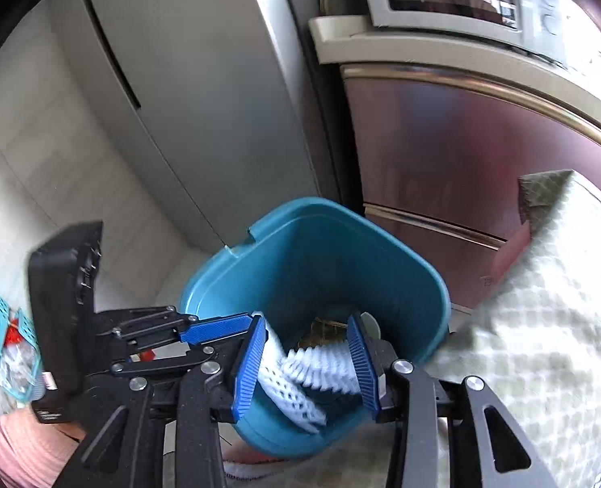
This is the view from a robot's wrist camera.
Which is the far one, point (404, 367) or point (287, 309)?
point (287, 309)
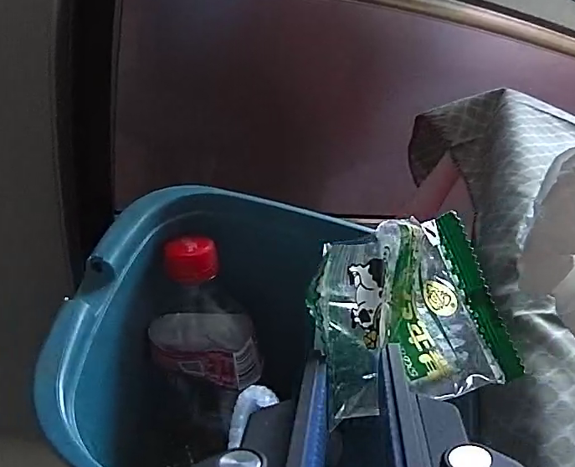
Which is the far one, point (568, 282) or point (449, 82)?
point (449, 82)
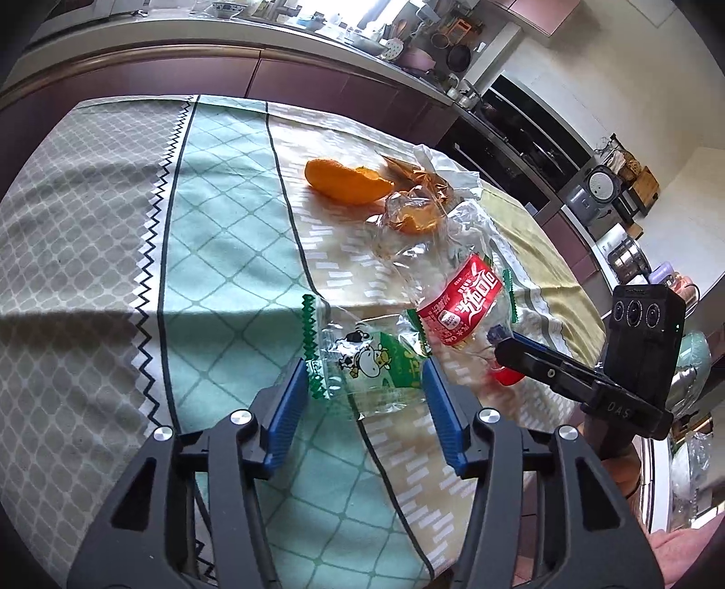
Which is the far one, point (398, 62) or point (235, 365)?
point (398, 62)
